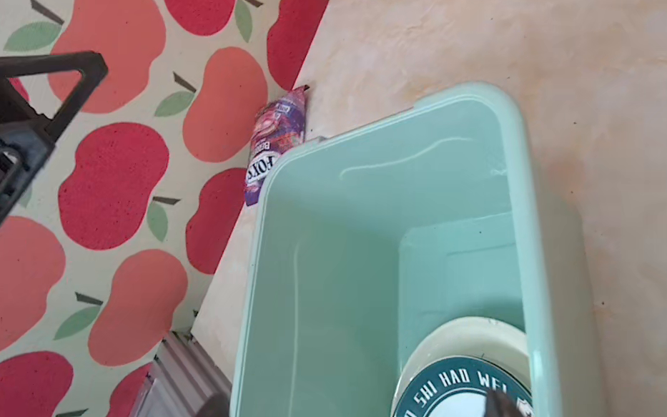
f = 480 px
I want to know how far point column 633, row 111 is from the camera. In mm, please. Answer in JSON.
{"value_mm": 424}
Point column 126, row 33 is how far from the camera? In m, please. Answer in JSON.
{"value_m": 0.679}
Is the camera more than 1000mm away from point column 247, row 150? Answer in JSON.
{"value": false}
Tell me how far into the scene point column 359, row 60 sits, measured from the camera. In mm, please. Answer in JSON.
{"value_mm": 708}
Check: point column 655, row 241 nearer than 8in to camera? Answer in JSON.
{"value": false}
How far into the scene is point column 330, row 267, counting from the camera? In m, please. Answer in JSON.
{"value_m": 0.490}
